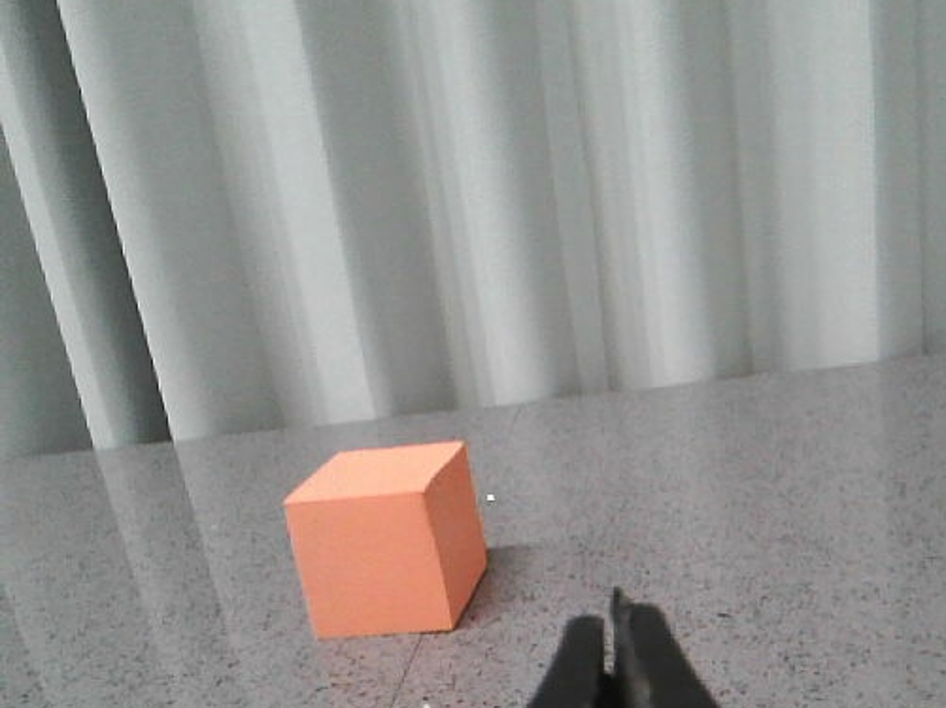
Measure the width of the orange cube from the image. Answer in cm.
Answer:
Probably around 8.5 cm.
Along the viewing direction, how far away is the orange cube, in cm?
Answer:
Looks like 37.3 cm.
